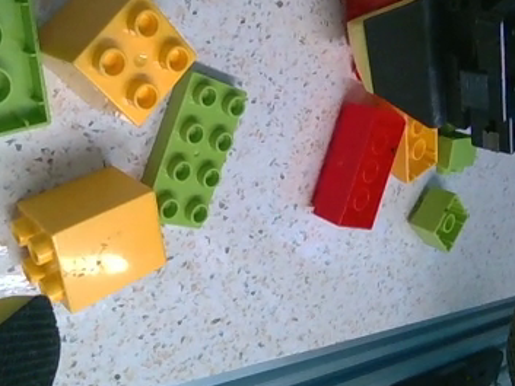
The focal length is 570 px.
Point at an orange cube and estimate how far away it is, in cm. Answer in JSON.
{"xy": [88, 236], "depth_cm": 18.7}
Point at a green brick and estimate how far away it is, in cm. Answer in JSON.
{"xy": [194, 150], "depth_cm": 23.6}
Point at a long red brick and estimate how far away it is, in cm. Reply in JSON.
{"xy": [362, 163], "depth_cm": 29.8}
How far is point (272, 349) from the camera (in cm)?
31.7
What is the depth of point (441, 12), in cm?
22.4
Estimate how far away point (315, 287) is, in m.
0.332
